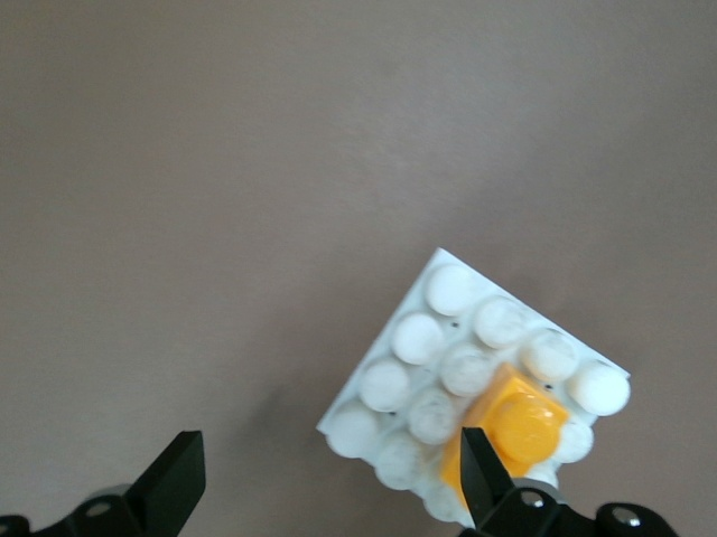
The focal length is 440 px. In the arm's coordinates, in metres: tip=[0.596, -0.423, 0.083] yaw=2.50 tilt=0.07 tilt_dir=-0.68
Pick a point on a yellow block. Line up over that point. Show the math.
Yellow block: at (518, 425)
Where the gripper would land: (354, 368)
Error right in the picture ≈ 0.076 m
Error up in the picture ≈ -0.008 m
Picture right, in the arm's axes = (cos(yaw), sin(yaw)) = (cos(2.50), sin(2.50)) = (-0.801, 0.598)
Picture up, in the arm's axes = (-sin(yaw), cos(yaw)) = (-0.598, -0.801)
Move = error right × picture right + error up × picture up = 0.076 × (-0.801, 0.598) + (-0.008) × (-0.598, -0.801) = (-0.056, 0.052) m
Goal = tip + move = (0.596, -0.423) + (-0.056, 0.052) = (0.540, -0.371) m
Distance to move = √((-0.056)² + 0.052²) = 0.076 m
Lined up already (within 0.02 m)? 0.076 ≥ 0.02, so no
